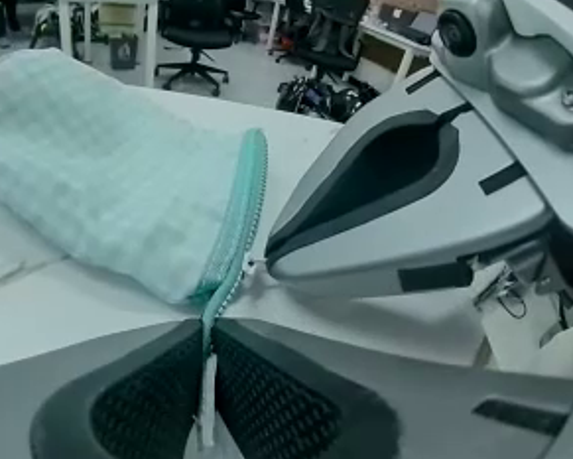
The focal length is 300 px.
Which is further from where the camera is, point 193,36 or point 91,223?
point 193,36

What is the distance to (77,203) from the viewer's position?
0.362 feet

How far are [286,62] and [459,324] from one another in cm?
387.7

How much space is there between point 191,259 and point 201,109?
19.2cm

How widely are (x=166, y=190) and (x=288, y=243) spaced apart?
0.228 ft

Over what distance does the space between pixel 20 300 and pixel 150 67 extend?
1820 mm

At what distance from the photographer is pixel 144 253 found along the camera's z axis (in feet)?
0.381

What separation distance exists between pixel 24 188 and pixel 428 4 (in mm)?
3351

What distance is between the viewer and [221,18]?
1.927m

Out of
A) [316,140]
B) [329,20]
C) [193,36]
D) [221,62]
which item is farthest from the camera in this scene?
[221,62]

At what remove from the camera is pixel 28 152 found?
107mm

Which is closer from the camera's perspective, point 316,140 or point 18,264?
point 18,264

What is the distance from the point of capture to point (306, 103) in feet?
6.408

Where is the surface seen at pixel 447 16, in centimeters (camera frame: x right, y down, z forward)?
(6.2, -7.0, 8.8)

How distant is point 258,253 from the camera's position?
0.164 metres

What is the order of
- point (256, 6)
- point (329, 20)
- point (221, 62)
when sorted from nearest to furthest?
point (329, 20) → point (221, 62) → point (256, 6)

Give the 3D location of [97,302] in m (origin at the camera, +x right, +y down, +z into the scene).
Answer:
(-0.081, 0.036, 0.115)

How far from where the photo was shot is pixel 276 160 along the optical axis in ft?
0.768

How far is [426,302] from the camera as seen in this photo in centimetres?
17.7

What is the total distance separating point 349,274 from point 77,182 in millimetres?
125

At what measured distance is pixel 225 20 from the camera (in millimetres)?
1971

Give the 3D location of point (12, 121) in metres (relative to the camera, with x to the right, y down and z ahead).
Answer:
(-0.140, -0.053, 0.105)

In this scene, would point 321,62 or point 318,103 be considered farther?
point 321,62
